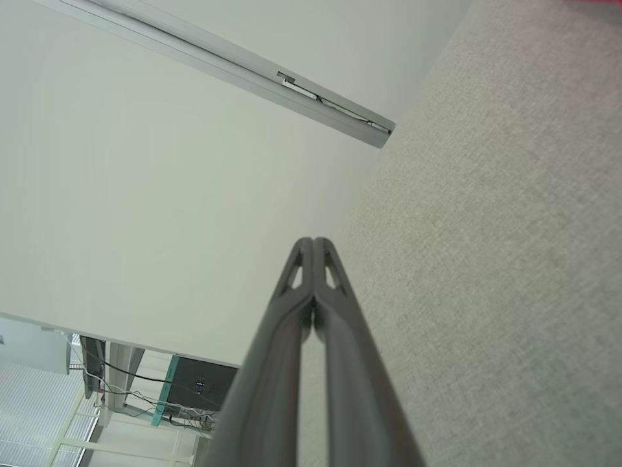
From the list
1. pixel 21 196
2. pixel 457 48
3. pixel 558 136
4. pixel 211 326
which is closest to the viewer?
pixel 558 136

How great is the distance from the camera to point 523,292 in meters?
0.15

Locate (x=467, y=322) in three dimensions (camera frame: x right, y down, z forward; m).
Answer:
(0.085, 0.048, 0.170)

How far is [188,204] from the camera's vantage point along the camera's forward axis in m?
0.76

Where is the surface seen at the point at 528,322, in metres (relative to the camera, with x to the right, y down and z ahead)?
(0.099, 0.040, 0.140)

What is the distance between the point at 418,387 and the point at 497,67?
0.22 meters

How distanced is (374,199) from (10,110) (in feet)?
2.47

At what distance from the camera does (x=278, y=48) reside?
56.3cm

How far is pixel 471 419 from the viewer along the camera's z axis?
153mm

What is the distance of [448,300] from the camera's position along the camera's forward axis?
0.618 feet

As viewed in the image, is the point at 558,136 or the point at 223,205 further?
the point at 223,205

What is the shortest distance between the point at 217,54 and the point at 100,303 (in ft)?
2.73

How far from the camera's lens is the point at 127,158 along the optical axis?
2.255ft

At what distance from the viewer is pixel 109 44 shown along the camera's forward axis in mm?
551

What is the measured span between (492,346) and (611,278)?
60 mm

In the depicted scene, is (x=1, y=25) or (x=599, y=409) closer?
(x=599, y=409)

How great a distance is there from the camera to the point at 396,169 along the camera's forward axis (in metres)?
0.32
